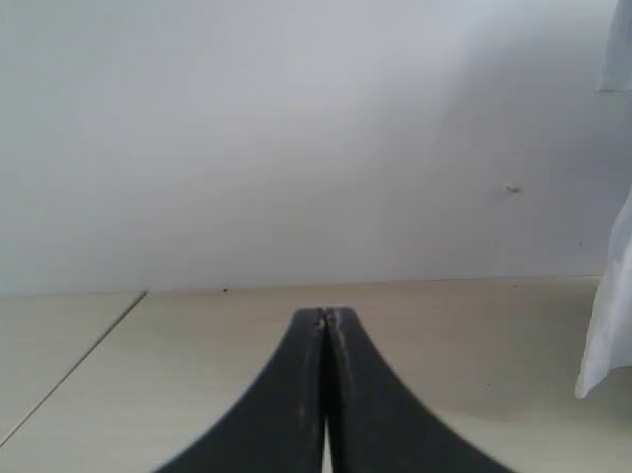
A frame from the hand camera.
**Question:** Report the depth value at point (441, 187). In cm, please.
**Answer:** approximately 66 centimeters

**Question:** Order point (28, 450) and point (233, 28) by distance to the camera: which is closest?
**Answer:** point (28, 450)

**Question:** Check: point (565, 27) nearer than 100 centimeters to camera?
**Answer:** yep

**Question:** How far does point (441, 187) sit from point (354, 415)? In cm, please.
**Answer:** approximately 61 centimeters

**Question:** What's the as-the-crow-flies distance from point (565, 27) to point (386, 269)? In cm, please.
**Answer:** approximately 36 centimeters

